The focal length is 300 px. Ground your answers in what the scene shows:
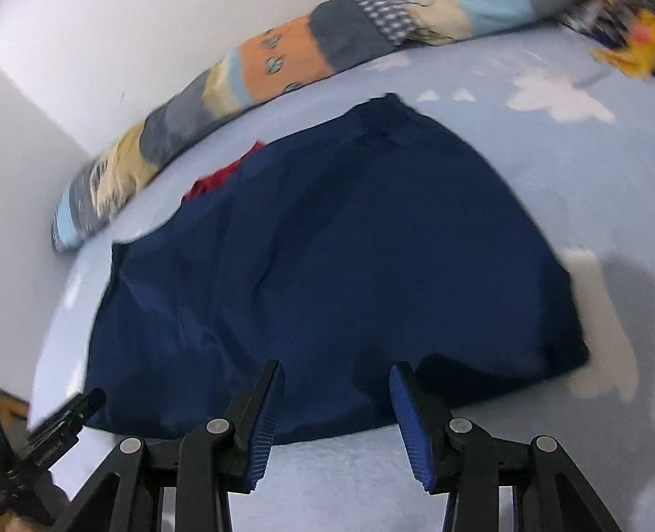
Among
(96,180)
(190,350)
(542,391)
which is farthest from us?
(96,180)

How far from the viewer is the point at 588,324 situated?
130 millimetres

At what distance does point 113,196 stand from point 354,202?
2.437ft

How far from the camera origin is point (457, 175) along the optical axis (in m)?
0.211

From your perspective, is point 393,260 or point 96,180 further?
point 96,180

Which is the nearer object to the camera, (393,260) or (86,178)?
(393,260)

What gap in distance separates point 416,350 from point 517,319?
0.061 meters

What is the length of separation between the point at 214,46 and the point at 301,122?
2.432 feet

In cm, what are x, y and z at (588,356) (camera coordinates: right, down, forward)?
(14.6, 4.7, 11.8)

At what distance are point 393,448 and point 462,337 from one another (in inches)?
3.03

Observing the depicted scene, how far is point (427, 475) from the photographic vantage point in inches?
2.43

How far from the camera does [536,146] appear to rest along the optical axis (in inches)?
8.30

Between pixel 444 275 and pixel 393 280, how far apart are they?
34 millimetres

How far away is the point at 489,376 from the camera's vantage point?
14.0 centimetres

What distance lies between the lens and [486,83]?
11.50 inches

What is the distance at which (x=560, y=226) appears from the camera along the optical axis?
167mm

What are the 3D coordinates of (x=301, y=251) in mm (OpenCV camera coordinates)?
(-20, -11, 238)

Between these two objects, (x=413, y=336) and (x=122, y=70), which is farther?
(x=122, y=70)

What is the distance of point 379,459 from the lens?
0.503 feet

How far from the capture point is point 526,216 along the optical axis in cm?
17.1

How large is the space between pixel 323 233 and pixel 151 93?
1118 millimetres

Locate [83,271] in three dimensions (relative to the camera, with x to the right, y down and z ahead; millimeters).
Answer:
(-689, 2, 659)

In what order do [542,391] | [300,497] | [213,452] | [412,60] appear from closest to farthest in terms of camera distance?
1. [213,452]
2. [542,391]
3. [300,497]
4. [412,60]
